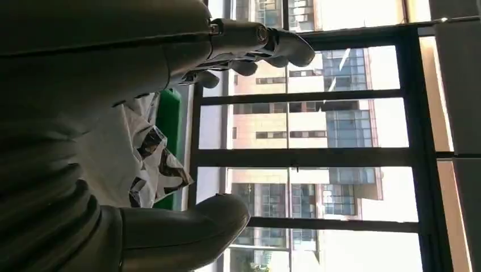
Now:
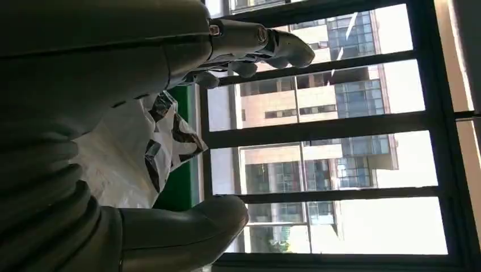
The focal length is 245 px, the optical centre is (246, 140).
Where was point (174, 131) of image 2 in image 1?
[161, 165]
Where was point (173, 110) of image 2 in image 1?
[162, 145]
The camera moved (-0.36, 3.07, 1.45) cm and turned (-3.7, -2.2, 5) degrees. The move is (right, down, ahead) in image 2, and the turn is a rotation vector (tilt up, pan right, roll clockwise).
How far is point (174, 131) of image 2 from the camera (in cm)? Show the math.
Match in image 1: (161, 165)
Lens distortion: small
Corrected for the turn = (161, 165) rotated by (3.7, 2.2, -5) degrees = (174, 156)
Disparity in y = 156 - 131 = 25 px
Pixels from centre = 156 - 140 = 16 px
Depth = (focal length * move down - pixels from centre * move ahead) / disparity = (245 * 3.07 - 16 * 1.45) / 25 = (752.15 - 23.2) / 25 = 728.95 / 25 = 29.2 cm
